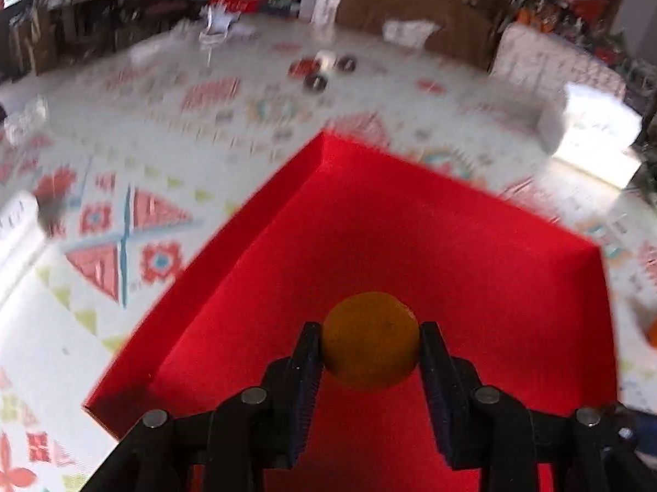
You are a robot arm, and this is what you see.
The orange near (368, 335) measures 3.2 cm across.
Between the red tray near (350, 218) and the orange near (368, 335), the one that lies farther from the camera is the red tray.
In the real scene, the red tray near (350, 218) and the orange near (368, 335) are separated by 13.3 cm, point to point.
